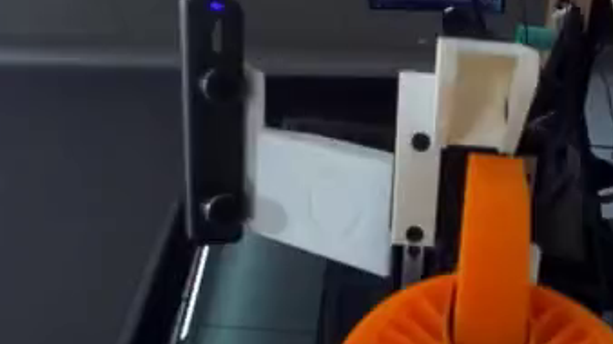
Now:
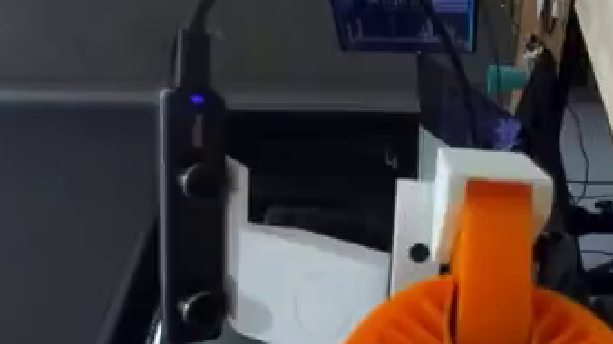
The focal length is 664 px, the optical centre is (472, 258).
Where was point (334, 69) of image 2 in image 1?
[364, 33]
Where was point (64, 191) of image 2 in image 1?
[102, 151]
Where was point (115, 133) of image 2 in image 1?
[150, 95]
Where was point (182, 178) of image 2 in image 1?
[202, 82]
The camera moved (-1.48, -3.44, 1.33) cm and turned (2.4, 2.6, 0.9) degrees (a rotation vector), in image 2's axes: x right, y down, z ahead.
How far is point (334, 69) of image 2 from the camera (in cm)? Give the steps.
Same point in image 1: (364, 33)
Lens distortion: small
Without the rotation = (364, 33) rotated by (-2.4, -2.6, -0.9) degrees = (331, 64)
Shift in y = 64 - 69 = -5 px, too small to triangulate
Depth ≈ 321.8 cm
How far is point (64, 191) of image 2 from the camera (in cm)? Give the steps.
Same point in image 1: (102, 151)
Lens distortion: small
Without the rotation = (102, 151) rotated by (-2.4, -2.6, -0.9) degrees = (62, 183)
Shift in y = 183 - 191 = -8 px, too small to triangulate
Depth ≈ 266.2 cm
